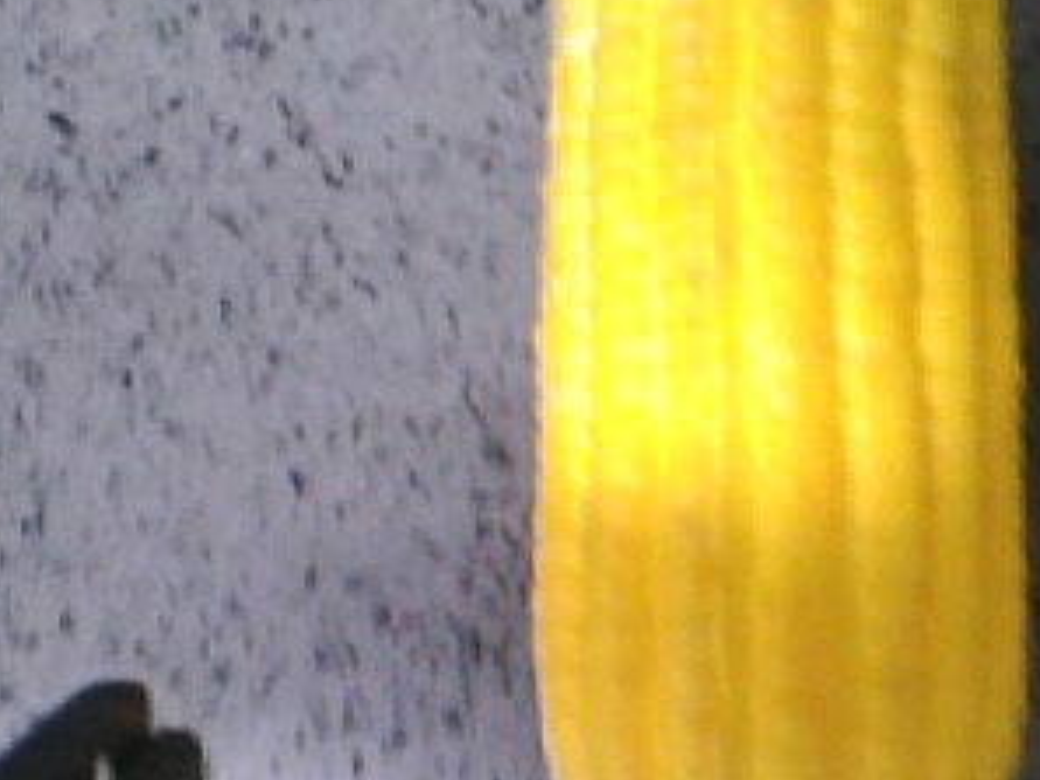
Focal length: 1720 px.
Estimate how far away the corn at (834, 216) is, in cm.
17.8
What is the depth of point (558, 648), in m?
0.174
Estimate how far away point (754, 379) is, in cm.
16.6
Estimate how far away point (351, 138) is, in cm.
21.8
